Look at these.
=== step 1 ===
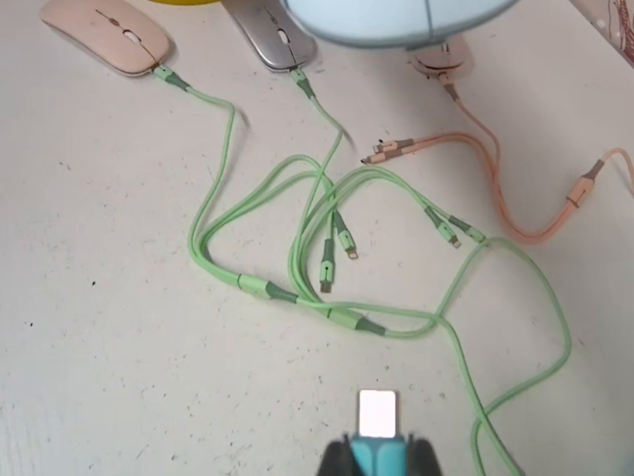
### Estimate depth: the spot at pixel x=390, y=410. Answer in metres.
Approximately 0.095 m.

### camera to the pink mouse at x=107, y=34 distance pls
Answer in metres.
Approximately 0.440 m.

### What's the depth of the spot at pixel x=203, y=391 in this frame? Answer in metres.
Approximately 0.335 m.

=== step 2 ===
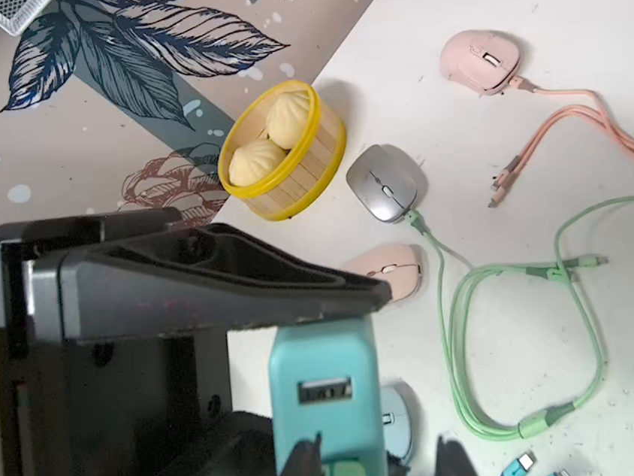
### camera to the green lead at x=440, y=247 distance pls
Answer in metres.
Approximately 0.472 m.

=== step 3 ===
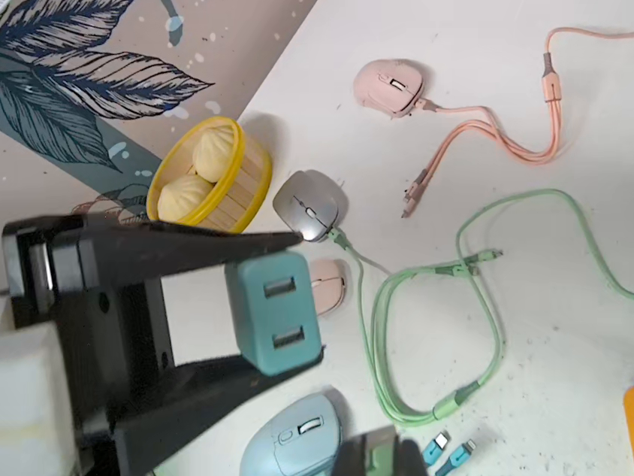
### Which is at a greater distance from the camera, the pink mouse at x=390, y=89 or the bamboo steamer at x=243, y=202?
The bamboo steamer.

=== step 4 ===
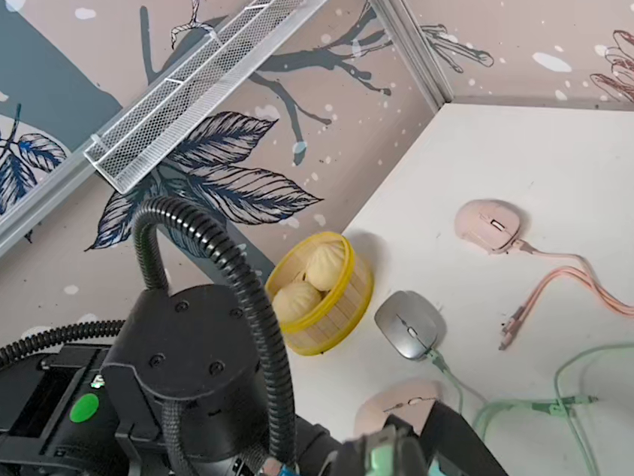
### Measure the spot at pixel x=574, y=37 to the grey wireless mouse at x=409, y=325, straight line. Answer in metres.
Approximately 0.457 m.

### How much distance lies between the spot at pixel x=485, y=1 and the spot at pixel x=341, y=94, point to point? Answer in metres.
Approximately 0.293 m.

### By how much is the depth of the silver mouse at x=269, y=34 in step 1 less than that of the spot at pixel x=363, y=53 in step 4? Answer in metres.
0.453 m.

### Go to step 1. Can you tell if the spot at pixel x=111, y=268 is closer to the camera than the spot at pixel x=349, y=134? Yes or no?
Yes.

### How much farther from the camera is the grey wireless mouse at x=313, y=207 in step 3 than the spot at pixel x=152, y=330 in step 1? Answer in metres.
0.222 m.

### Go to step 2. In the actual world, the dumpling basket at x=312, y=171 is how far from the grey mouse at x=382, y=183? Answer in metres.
Approximately 0.106 m.

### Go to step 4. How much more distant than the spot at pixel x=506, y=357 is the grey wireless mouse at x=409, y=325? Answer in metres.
Approximately 0.091 m.

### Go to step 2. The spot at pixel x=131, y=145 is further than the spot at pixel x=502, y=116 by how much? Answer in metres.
Approximately 0.234 m.

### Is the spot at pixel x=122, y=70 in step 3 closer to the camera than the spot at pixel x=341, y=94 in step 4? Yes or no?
Yes.

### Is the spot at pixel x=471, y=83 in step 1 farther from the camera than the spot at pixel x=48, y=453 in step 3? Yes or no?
Yes.

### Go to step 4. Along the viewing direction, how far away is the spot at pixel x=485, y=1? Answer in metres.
Approximately 0.748 m.

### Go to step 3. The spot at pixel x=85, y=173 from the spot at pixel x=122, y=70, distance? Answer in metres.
Approximately 0.146 m.

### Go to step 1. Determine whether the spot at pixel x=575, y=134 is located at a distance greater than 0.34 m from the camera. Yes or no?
Yes.

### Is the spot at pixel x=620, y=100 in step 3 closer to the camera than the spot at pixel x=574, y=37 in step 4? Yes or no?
Yes.

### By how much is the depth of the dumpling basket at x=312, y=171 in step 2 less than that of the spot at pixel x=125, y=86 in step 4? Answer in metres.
0.135 m.

